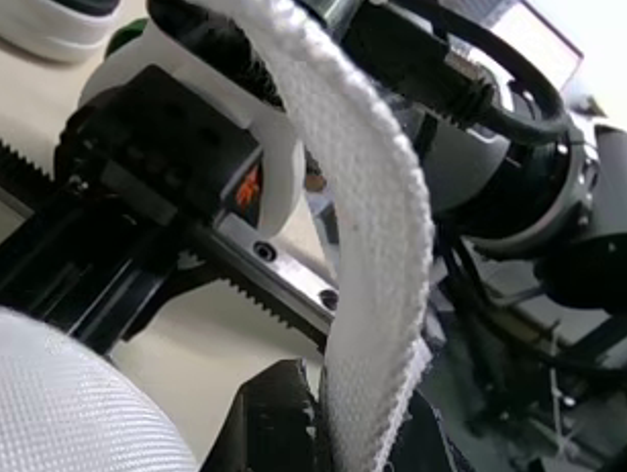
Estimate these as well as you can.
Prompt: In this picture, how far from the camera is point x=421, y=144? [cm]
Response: 29.1 cm or so.

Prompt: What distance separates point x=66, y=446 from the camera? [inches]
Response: 4.5 in or so.

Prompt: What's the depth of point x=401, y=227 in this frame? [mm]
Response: Depth: 62 mm.

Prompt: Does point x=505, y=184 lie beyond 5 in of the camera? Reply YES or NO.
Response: YES

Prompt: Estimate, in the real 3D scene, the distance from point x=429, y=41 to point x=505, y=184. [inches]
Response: Around 6.1 in, point to point.

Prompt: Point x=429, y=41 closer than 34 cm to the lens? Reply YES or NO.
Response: YES

